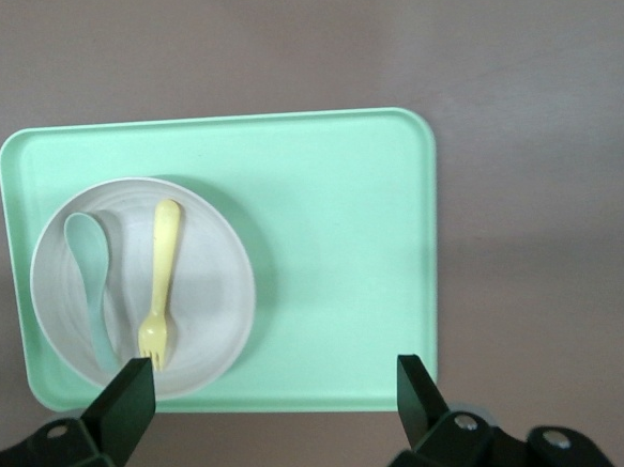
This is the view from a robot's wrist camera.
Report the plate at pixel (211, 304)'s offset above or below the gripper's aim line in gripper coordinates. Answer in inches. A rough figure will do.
2 down
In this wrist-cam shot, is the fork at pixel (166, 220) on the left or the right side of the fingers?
left
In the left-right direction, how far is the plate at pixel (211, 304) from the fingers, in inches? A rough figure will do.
3 to the left
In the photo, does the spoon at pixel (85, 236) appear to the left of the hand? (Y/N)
Y.
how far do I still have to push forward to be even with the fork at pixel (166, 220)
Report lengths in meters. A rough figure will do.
0.20
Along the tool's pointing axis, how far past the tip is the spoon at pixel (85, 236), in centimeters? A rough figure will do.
20
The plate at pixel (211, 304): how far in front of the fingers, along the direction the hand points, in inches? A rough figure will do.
8
